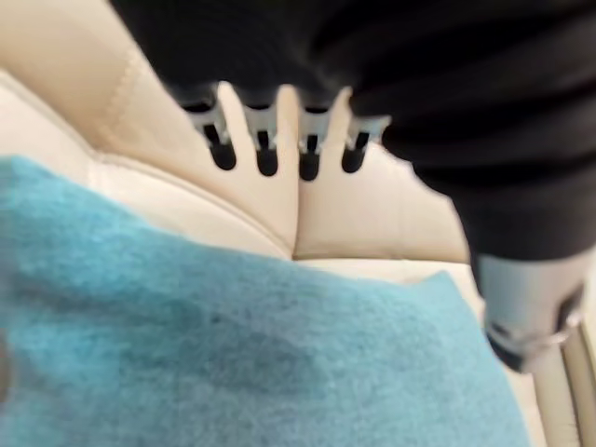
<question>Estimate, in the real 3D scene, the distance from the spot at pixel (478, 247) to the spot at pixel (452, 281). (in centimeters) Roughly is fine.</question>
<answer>~17 cm</answer>
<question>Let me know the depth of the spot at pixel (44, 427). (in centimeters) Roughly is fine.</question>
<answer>~8 cm</answer>
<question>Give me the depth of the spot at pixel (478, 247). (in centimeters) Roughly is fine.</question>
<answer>~8 cm</answer>
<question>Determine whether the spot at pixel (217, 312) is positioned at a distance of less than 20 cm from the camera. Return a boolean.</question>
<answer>True</answer>
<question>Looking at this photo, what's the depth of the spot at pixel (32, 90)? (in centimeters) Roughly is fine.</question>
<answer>~12 cm</answer>
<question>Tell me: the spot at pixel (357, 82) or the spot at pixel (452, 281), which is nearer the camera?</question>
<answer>The spot at pixel (357, 82)</answer>
